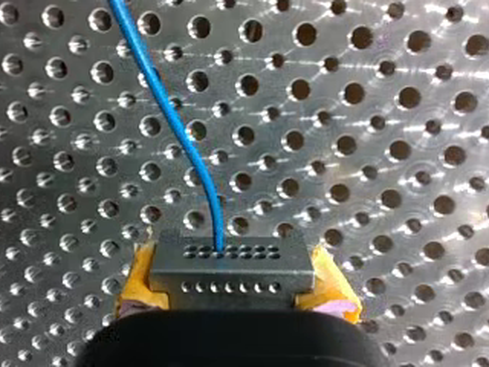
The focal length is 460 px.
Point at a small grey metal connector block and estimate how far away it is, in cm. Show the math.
Position in the image: (251, 277)
Endpoints: (152, 270), (312, 270)
Size in the image = 312 − 152 = 160 px
Physical size ≈ 4.1 cm
Depth = focal length × physical size / size in the image = 460 × 4.1 / 160 = 11.8 cm
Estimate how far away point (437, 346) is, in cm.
20.4
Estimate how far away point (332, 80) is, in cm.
17.6
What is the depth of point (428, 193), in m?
0.18
